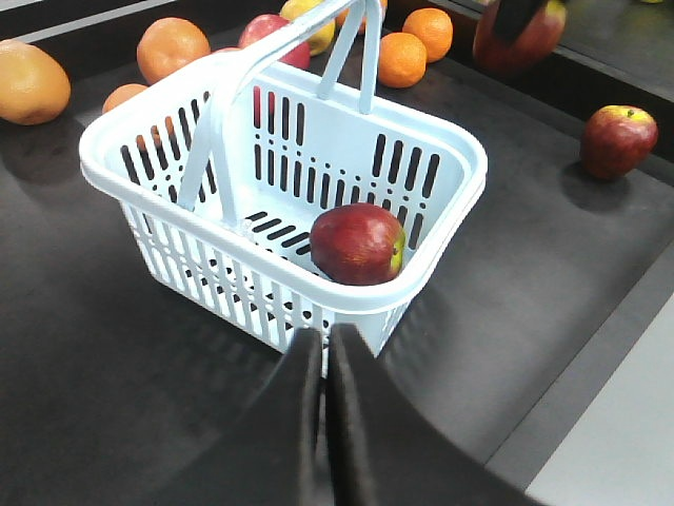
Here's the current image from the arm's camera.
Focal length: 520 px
The distance from the camera to pixel (x=138, y=119) comes out to 41.7 centimetres.
The distance from the camera to pixel (x=262, y=118) comes out to 49.8 centimetres.
The distance from the camera to pixel (x=314, y=336) comes out to 11.1 centimetres.
